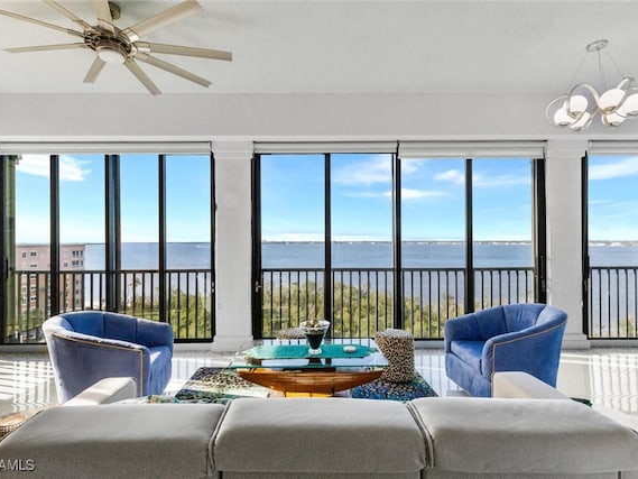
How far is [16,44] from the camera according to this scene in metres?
3.14

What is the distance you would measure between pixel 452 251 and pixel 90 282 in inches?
178

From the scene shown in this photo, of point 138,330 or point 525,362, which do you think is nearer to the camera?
point 525,362

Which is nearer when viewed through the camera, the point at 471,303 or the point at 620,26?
the point at 620,26

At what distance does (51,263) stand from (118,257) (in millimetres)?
790

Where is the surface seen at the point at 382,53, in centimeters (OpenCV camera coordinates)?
(56, -164, 336)

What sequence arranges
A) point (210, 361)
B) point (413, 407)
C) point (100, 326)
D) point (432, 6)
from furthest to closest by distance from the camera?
point (210, 361) → point (100, 326) → point (432, 6) → point (413, 407)

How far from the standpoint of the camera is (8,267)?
180 inches

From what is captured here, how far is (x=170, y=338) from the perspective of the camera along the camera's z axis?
3.36 meters

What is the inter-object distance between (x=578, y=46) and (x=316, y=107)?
96.4 inches

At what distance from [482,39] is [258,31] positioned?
6.02 ft

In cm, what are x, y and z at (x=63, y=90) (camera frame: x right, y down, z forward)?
(-276, -161, 410)

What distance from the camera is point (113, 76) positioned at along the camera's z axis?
379 cm

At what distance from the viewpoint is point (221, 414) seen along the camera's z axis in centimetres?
114

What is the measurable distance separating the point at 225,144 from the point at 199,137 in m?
0.31

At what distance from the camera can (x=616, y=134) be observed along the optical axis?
438 centimetres

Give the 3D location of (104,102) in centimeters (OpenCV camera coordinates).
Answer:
(-237, -151, 420)

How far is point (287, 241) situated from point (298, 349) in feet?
6.43

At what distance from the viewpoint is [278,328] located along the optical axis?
4.86 meters

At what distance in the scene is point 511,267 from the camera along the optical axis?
4.83 m

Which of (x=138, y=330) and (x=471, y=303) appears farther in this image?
(x=471, y=303)

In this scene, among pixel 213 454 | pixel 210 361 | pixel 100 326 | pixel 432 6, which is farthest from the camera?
pixel 210 361

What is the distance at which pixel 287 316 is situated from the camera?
4950 millimetres
